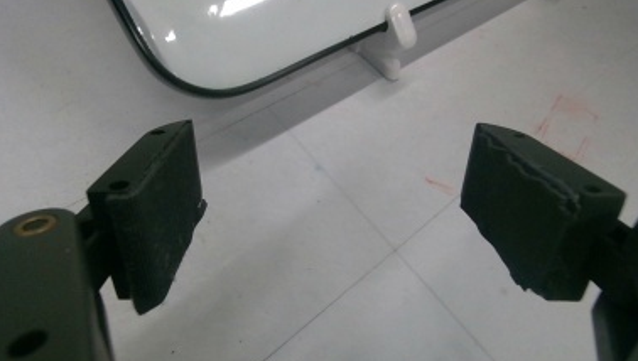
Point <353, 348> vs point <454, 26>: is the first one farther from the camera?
No.

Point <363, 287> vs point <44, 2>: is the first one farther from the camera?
No.

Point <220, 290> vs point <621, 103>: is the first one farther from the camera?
No.

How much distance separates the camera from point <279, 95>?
Approximately 187 mm.

